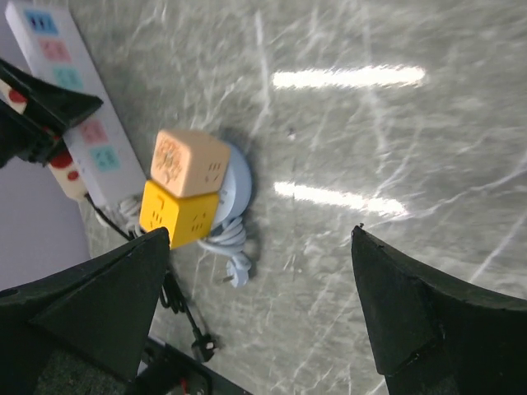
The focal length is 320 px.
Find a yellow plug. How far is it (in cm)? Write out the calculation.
Position in the image: (187, 218)
Opposite edges: (140, 210), (211, 224)
Size in pixels = sqrt((211 - 140)^2 + (224 - 210)^2) = 72 px
Physical size ≈ 8.0 cm
Depth = focal length * physical size / size in pixels = 320 * 8.0 / 72 = 35.6 cm
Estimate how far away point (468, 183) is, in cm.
26.2
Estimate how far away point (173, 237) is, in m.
0.342
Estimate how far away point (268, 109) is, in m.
0.348
